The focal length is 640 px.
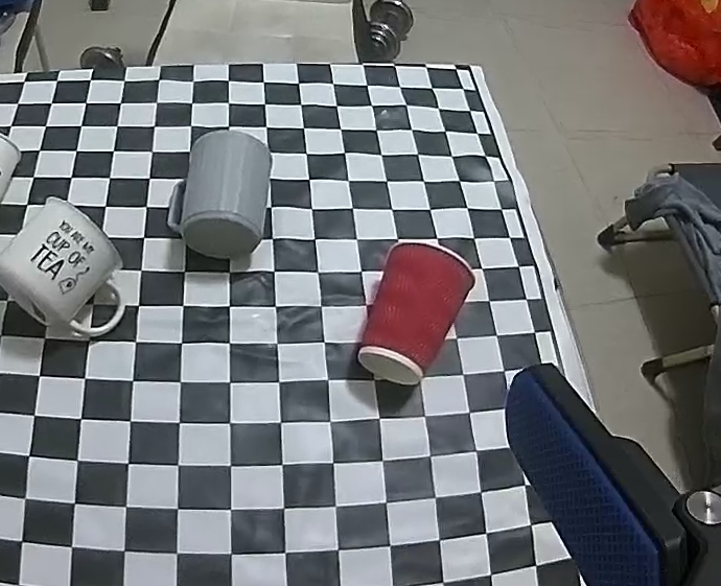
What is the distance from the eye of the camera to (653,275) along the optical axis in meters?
1.717

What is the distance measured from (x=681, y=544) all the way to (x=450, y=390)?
0.547 m

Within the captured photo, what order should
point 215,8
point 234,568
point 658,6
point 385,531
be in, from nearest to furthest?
point 234,568
point 385,531
point 215,8
point 658,6

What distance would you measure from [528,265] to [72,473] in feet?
1.673

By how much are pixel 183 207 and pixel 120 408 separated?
0.202m

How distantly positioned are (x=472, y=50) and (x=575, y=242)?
0.784 meters

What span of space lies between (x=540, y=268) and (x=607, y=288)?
3.494ft

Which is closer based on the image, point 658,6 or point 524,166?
point 524,166

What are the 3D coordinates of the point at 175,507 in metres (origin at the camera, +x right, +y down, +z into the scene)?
(-0.149, 0.187, 0.514)

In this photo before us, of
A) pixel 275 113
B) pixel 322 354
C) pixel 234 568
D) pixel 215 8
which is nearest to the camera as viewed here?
pixel 234 568

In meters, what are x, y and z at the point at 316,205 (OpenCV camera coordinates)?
(-0.048, -0.095, 0.697)

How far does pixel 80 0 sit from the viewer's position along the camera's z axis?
1.869m

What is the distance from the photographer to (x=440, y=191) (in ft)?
2.417

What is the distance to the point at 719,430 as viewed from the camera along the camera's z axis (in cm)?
125.8

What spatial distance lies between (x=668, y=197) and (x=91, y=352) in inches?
53.43

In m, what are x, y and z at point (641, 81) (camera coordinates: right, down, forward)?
(1.081, -0.730, 2.173)

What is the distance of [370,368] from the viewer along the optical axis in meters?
0.599

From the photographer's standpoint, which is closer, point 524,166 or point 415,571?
point 415,571

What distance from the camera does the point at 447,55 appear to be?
201.9 cm

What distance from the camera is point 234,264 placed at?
640mm

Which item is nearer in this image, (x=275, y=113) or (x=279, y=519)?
(x=279, y=519)

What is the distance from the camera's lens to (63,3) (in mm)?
1849

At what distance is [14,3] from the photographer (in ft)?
3.874
